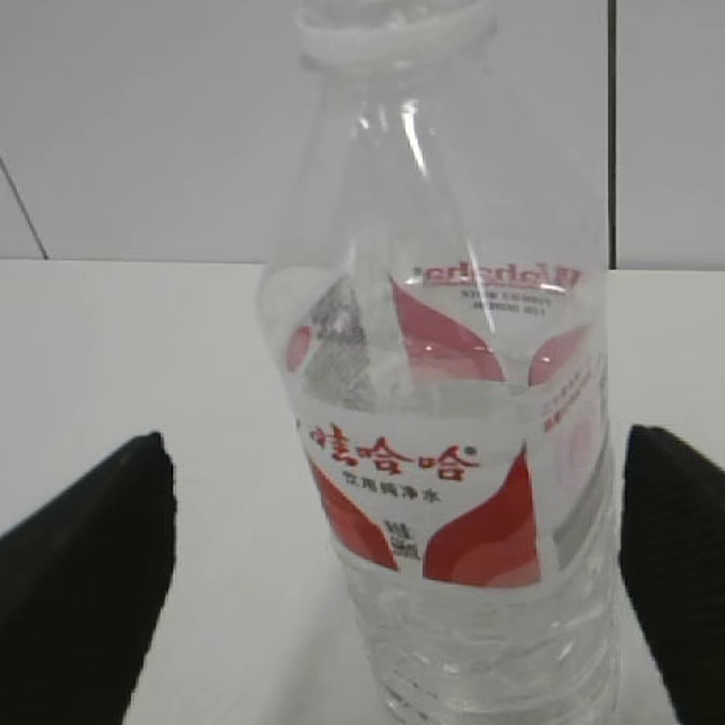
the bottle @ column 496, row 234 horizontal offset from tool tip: Right: 2.5 inches.
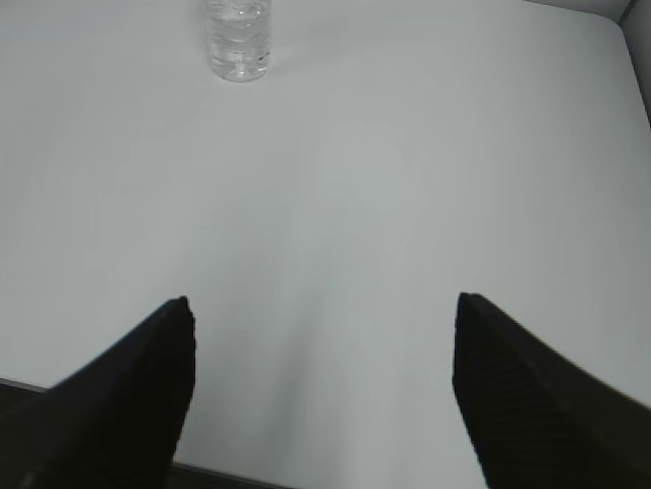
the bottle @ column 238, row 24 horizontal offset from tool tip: Left: 2.7 inches.
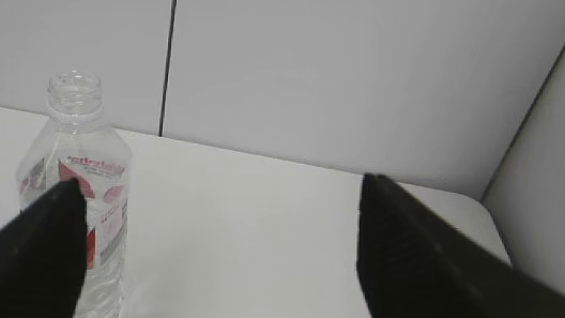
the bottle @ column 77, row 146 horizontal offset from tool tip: Left: 3.1 inches.
